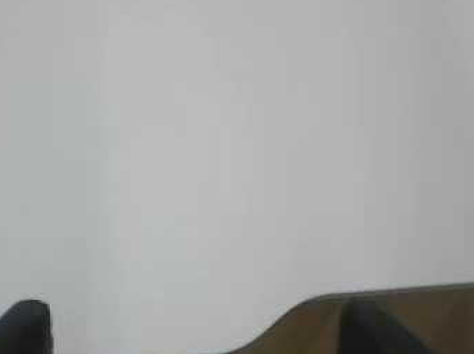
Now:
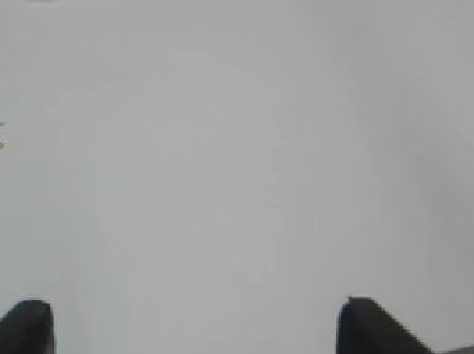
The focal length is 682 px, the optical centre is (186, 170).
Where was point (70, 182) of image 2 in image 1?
[66, 43]
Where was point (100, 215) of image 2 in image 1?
[94, 86]
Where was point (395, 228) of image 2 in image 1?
[400, 149]
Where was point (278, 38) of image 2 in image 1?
out of view
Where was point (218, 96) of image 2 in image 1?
out of view
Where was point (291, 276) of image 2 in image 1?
[282, 184]
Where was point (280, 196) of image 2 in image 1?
[288, 95]
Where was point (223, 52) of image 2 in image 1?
out of view
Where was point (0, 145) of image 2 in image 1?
out of view
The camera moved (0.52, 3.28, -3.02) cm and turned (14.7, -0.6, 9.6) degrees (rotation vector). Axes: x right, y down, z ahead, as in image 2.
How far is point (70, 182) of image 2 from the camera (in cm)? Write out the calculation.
Match in image 1: (66, 43)
Lens distortion: small
Corrected for the turn = (66, 43) rotated by (-14.7, 0.6, -9.6) degrees = (70, 240)
Parallax in y = 240 - 182 = 58 px
Pixels from centre = 240 - 170 = 70 px
Depth = (focal length · move down - pixels from centre · move ahead) / parallax = (682 · 3.28 - 70 · (-3.02)) / 58 = (2236.96 - (-211.4)) / 58 = 2448.36 / 58 = 42.2 cm
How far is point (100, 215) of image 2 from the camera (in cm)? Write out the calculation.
Match in image 1: (94, 86)
Lens distortion: small
Corrected for the turn = (94, 86) rotated by (-14.7, 0.6, -9.6) degrees = (103, 277)
Parallax in y = 277 - 215 = 62 px
Pixels from centre = 277 - 170 = 107 px
Depth = (focal length · move down - pixels from centre · move ahead) / parallax = (682 · 3.28 - 107 · (-3.02)) / 62 = (2236.96 - (-323.14)) / 62 = 2560.1 / 62 = 41.3 cm
